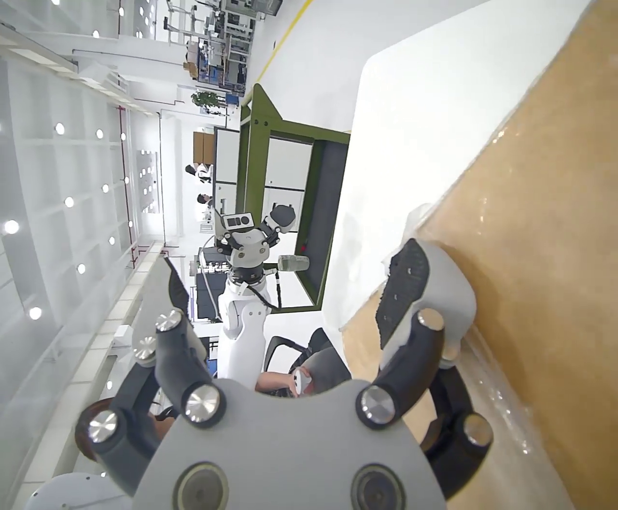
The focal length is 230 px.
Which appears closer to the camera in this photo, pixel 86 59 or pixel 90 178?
pixel 86 59

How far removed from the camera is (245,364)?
0.452 metres

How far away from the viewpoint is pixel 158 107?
535.7 centimetres

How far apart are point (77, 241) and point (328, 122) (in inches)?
224.74

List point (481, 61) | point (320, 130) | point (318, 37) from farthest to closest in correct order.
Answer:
point (318, 37), point (320, 130), point (481, 61)

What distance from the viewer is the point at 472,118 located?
9.04 inches

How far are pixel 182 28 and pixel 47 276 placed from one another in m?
5.506

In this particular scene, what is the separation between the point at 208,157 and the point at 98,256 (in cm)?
552.1

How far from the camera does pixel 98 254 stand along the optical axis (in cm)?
521.0

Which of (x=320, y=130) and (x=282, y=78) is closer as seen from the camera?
(x=320, y=130)

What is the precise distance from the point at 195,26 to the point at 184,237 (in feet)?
15.202

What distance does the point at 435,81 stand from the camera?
0.270m

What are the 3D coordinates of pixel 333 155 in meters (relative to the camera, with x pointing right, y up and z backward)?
(0.135, 0.348, -0.902)

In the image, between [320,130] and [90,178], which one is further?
[90,178]

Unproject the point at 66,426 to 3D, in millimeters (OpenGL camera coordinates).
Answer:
(-3844, -3050, -3374)

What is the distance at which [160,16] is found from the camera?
4496 millimetres

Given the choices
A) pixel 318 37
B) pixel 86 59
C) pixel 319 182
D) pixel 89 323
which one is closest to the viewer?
pixel 319 182

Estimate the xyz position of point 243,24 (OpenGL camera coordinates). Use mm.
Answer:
(-1042, 4187, -4169)

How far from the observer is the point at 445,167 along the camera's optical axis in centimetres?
26.4

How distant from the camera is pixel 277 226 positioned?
1.332ft

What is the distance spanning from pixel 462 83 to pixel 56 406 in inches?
252.35

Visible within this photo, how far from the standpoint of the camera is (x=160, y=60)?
168.35 inches

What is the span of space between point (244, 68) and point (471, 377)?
6512 millimetres
